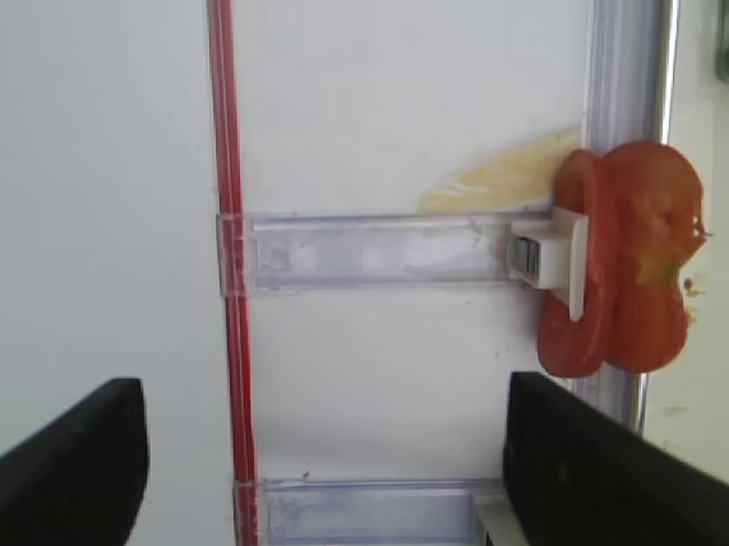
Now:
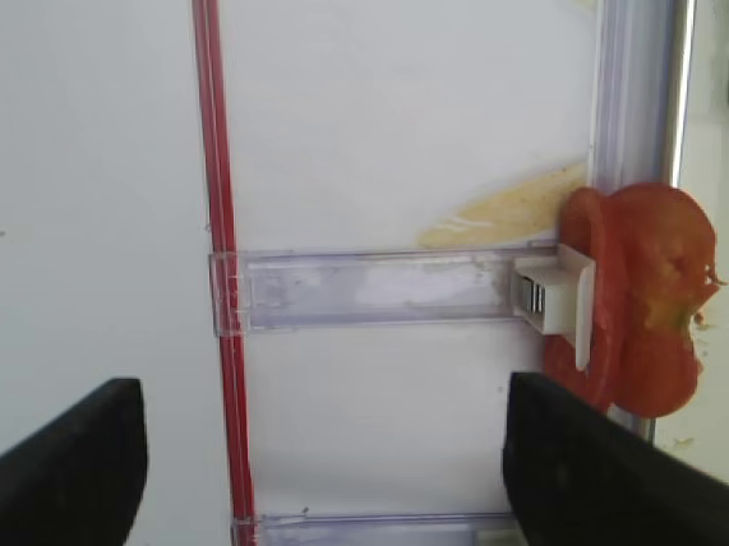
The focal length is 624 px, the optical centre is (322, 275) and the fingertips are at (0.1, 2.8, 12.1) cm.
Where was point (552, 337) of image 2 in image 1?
[547, 299]
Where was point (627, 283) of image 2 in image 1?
[619, 241]
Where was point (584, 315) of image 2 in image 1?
[577, 270]
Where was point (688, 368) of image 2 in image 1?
[678, 321]
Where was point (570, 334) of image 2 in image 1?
[564, 290]
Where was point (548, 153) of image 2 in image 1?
[544, 119]
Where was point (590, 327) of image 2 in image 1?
[583, 281]
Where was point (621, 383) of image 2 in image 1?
[613, 339]
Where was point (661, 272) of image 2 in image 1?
[651, 227]
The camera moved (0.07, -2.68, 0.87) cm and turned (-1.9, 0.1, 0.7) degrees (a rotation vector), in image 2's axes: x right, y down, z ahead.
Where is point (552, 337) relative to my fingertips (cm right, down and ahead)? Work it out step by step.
In image 1: (547, 299)
Lens distortion: small
With the camera's turn undone = (547, 299) rotated by (1.9, -0.1, -0.7) degrees = (546, 276)
Shift in y = 276 - 337 = -61 px
Pixels from centre = 276 - 275 = 1 px
Depth = (focal length * move down - pixels from centre * move ahead) / shift = (624 * (-2.68) - 1 * 0.87) / (-61) = (-1672.32 - 0.87) / (-61) = -1673.19 / (-61) = 27.4 cm
Right of the camera = (x - centre x) * depth / focal length = (552 - 322) * 27.4 / 624 = 10.1 cm
Down from the camera = (y - centre y) * depth / focal length = (337 - 275) * 27.4 / 624 = 2.7 cm
Offset = (right, down, depth) - fingertips = (10.1, 2.7, 27.4) - (0.1, 2.8, 12.1) = (10.0, -0.1, 15.3) cm
Is that point where the fingertips would close? no
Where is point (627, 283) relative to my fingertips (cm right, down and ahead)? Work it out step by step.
In image 1: (619, 241)
Lens distortion: small
With the camera's turn undone = (619, 241) rotated by (1.9, -0.1, -0.7) degrees = (618, 217)
Shift in y = 217 - 283 = -66 px
Pixels from centre = 217 - 275 = -58 px
Depth = (focal length * move down - pixels from centre * move ahead) / shift = (624 * (-2.68) - (-58) * 0.87) / (-66) = (-1672.32 - (-50.46)) / (-66) = -1621.86 / (-66) = 24.6 cm
Right of the camera = (x - centre x) * depth / focal length = (627 - 322) * 24.6 / 624 = 12.0 cm
Down from the camera = (y - centre y) * depth / focal length = (283 - 275) * 24.6 / 624 = 0.3 cm
Offset = (right, down, depth) - fingertips = (12.0, 0.3, 24.6) - (0.1, 2.8, 12.1) = (11.9, -2.5, 12.5) cm
Is that point where the fingertips would close? no
